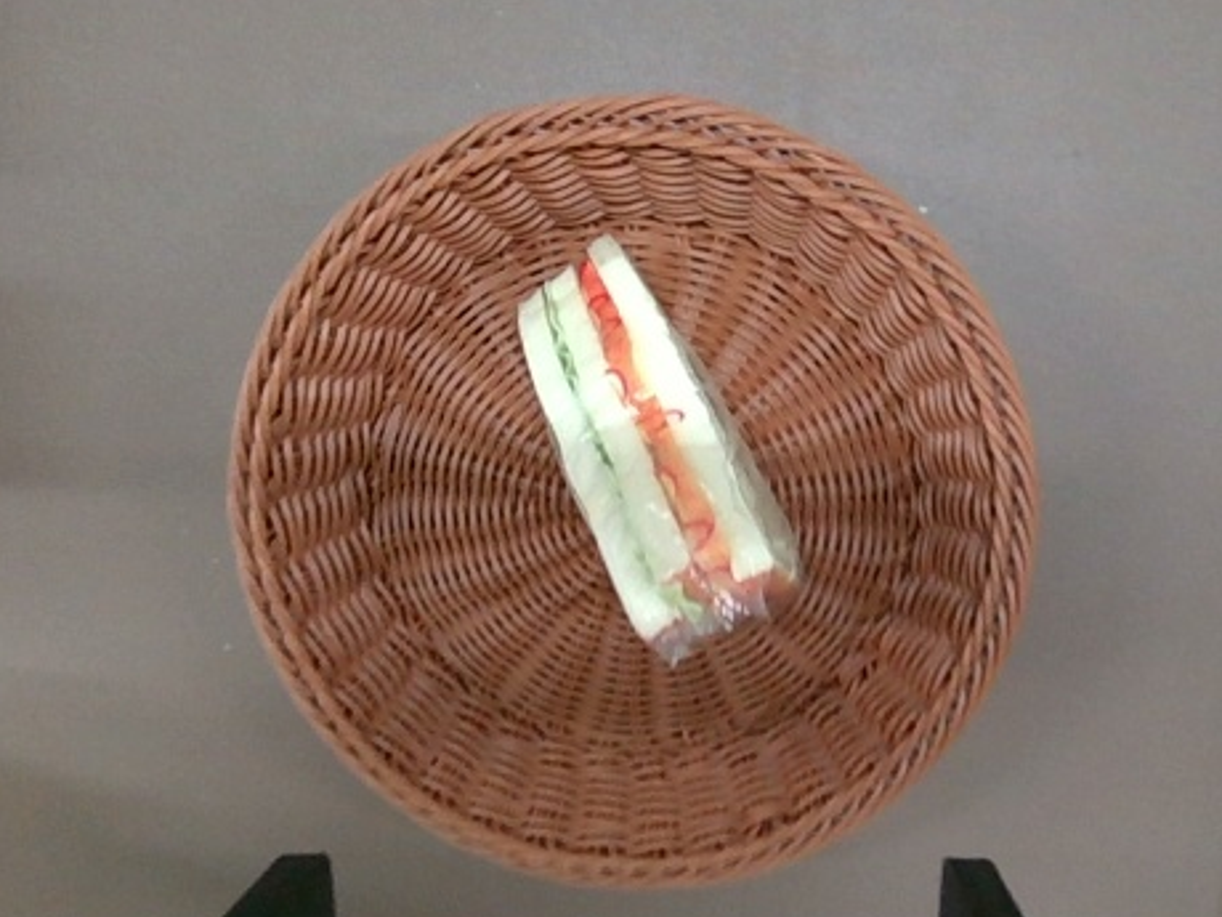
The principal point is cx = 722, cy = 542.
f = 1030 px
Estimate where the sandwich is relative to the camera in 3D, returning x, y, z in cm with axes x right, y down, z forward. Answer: (-1.4, -1.2, 30.8)
